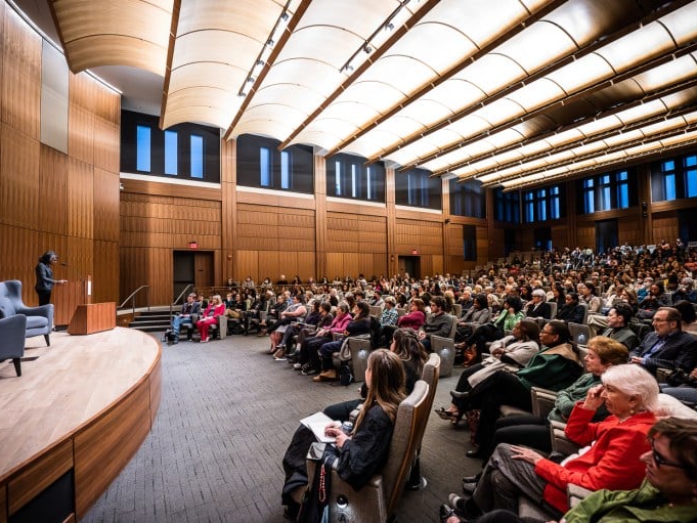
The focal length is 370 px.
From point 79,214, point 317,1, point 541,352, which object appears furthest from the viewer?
point 79,214

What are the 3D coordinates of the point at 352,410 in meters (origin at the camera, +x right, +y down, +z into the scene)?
(0.03, 1.03, 2.52)

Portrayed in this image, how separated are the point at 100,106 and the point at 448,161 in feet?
39.6

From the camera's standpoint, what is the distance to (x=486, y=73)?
8785 mm

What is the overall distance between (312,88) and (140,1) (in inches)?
163

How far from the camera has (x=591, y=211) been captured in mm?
18871

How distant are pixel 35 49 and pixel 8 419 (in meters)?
8.36

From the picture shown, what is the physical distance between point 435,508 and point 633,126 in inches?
525

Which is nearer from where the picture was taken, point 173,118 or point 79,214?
point 79,214

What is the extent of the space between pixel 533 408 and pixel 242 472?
6.88 feet

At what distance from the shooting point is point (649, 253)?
14.0 meters

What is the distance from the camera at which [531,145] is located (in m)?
13.4

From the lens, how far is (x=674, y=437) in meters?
1.02

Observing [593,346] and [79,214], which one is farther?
[79,214]

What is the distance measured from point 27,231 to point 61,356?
4274 millimetres

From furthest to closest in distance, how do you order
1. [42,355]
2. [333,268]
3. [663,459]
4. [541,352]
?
[333,268] > [42,355] > [541,352] > [663,459]

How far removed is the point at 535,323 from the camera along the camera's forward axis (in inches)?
126

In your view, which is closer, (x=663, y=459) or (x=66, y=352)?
(x=663, y=459)

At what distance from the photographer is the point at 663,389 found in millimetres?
2460

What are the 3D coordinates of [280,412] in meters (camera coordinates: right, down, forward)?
(-0.68, 1.53, 3.75)

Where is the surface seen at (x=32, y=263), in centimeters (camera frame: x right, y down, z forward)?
(-610, 4, 741)

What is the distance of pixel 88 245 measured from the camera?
9.28 meters

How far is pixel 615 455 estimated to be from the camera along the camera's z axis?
1429mm
